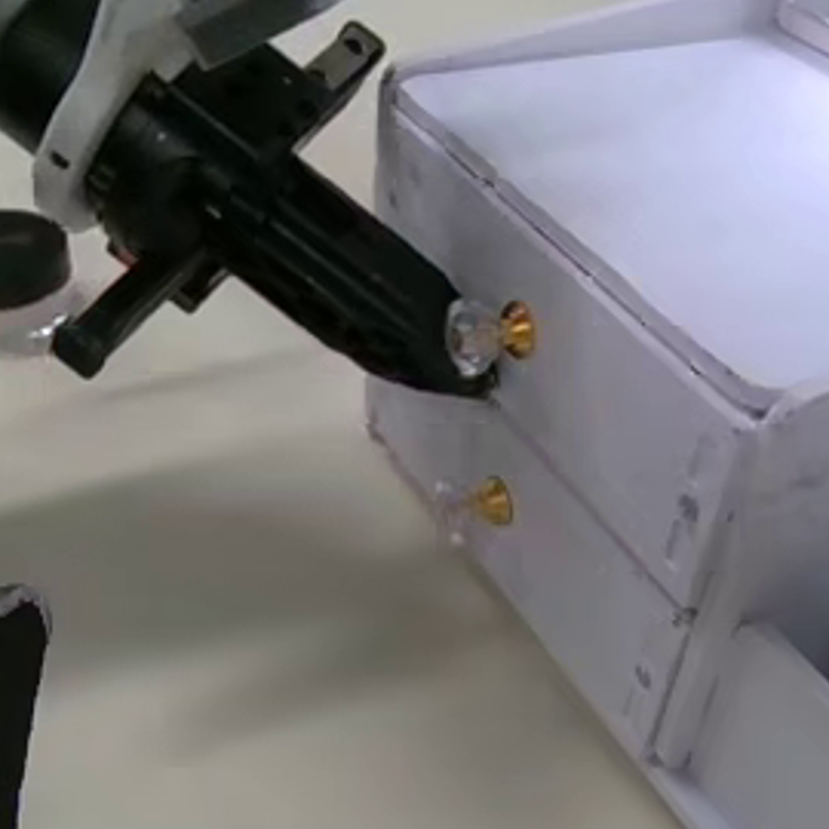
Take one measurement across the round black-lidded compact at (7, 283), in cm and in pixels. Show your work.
Actual size ~ 5.3 cm
Endpoints: (0, 352), (15, 212)
Size in the image = sqrt((15 - 0)**2 + (352 - 212)**2) = 141 px
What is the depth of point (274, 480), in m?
0.38
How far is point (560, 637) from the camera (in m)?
0.31
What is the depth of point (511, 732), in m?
0.31
